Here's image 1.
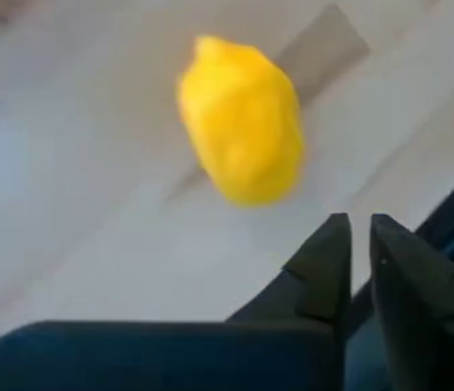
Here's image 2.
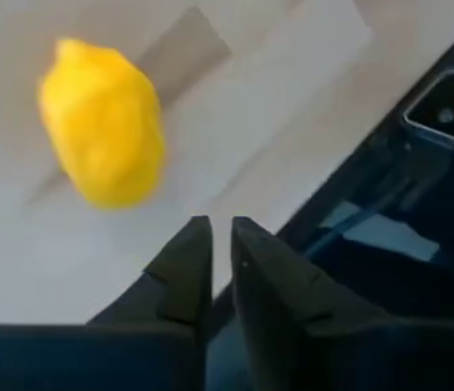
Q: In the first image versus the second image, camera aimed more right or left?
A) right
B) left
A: B) left
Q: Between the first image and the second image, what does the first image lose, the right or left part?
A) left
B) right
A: B) right
